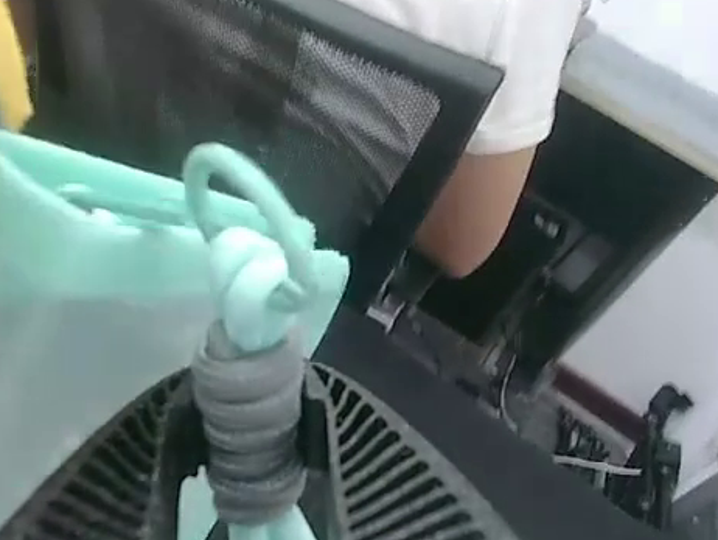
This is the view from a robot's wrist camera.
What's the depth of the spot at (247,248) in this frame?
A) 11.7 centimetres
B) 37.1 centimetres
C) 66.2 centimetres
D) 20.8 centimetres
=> A) 11.7 centimetres
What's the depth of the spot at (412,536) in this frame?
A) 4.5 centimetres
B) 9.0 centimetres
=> B) 9.0 centimetres
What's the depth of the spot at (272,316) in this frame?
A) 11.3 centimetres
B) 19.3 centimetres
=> A) 11.3 centimetres
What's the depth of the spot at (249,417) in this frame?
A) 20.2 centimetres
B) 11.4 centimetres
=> B) 11.4 centimetres
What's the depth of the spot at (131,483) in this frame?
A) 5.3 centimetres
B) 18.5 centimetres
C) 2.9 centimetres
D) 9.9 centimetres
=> D) 9.9 centimetres
